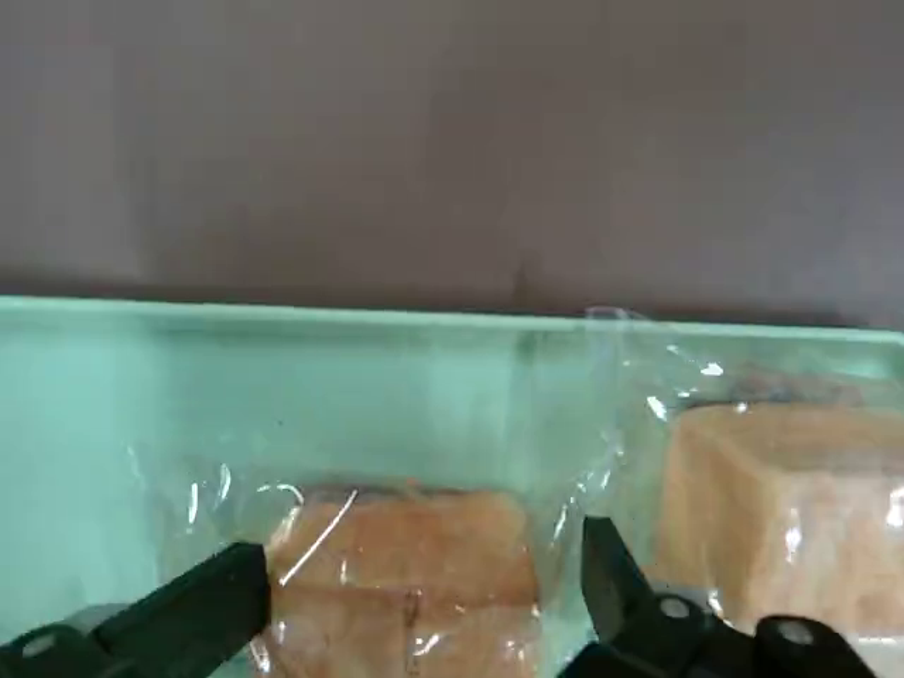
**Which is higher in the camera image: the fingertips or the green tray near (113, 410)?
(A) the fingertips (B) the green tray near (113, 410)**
B

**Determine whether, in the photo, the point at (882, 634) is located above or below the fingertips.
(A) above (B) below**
B

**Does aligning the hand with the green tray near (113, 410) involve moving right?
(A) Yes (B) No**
B

